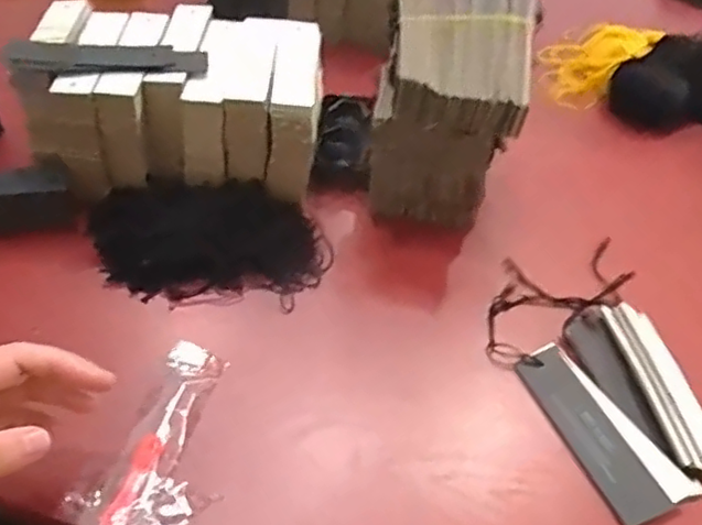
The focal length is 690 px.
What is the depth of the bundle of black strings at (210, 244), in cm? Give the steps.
Edge pixels: (88, 235), (329, 244)
Actual size ≈ 19.0 cm
Size in pixels = √((329 − 88)² + (244 − 235)²) = 241 px
Distance = focal length × actual size ÷ size in pixels = 690 × 19.0 ÷ 241 = 54.4 cm
